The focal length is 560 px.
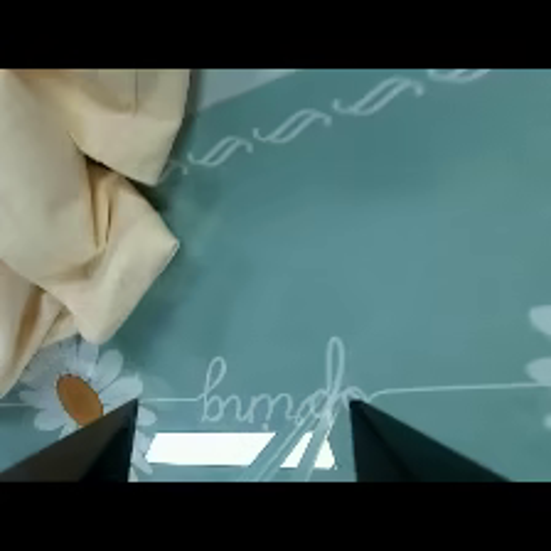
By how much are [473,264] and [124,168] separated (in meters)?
0.156

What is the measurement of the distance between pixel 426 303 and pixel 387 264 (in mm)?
22

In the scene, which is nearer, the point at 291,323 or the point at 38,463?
the point at 38,463

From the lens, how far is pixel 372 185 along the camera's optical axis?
8.83 inches

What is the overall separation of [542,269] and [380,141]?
75 millimetres

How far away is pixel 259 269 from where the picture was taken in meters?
0.262

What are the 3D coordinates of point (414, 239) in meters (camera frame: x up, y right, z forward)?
(0.026, 0.069, 0.222)

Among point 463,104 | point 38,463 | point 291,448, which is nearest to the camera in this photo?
point 38,463

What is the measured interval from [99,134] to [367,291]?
5.43 inches

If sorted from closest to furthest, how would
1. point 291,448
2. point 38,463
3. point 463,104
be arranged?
point 38,463
point 463,104
point 291,448

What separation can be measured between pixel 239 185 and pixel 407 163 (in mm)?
74

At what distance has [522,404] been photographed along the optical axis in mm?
225

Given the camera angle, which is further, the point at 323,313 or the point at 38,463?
the point at 323,313

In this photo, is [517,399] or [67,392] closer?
[517,399]

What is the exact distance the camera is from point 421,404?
24.6cm

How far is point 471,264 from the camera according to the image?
0.215 m

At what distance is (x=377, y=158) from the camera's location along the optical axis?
0.220 m

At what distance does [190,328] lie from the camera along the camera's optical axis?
29.8 cm

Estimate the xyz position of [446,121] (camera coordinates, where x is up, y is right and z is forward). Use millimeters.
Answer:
(66, 74, 201)

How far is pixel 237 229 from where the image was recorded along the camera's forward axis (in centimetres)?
26.1

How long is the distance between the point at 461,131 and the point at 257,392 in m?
0.156

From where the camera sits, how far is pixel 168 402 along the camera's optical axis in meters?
0.329

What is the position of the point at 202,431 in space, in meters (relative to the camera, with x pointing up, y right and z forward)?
(-0.072, -0.021, 0.323)
